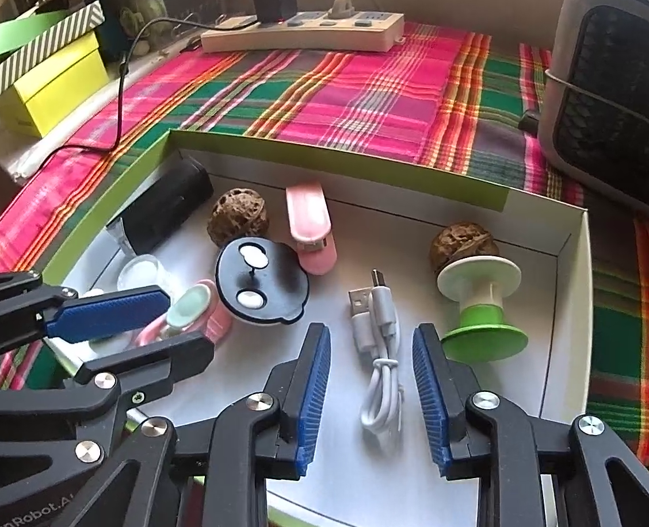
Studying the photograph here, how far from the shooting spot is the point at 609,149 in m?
0.138

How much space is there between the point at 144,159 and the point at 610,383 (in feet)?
0.897

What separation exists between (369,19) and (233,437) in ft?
1.290

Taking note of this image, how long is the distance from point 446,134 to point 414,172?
0.090 metres

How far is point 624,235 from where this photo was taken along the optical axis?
14.9cm

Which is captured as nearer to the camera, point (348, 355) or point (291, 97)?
point (348, 355)

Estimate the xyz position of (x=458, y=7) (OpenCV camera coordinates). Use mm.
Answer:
(169, -343, 358)

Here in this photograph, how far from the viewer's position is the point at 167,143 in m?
0.204

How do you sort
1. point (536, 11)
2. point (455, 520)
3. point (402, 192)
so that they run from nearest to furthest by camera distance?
point (455, 520)
point (402, 192)
point (536, 11)

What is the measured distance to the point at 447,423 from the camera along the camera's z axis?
7.1 centimetres

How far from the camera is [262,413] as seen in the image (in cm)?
7.8

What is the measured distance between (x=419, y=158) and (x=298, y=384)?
163 mm

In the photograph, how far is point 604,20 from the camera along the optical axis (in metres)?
0.098

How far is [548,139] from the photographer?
0.550ft

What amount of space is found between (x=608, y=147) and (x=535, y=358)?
12.3 cm

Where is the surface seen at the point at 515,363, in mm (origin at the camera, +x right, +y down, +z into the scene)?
(76, 42, 124)

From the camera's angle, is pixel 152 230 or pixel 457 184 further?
pixel 152 230

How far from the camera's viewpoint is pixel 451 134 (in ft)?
0.707

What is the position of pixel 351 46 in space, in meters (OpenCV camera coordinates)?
(0.022, -0.223, 0.316)

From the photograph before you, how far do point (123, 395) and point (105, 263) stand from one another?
121 millimetres

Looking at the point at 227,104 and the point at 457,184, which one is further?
the point at 227,104

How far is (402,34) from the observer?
0.332 metres

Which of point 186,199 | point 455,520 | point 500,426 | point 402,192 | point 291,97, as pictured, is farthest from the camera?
point 291,97
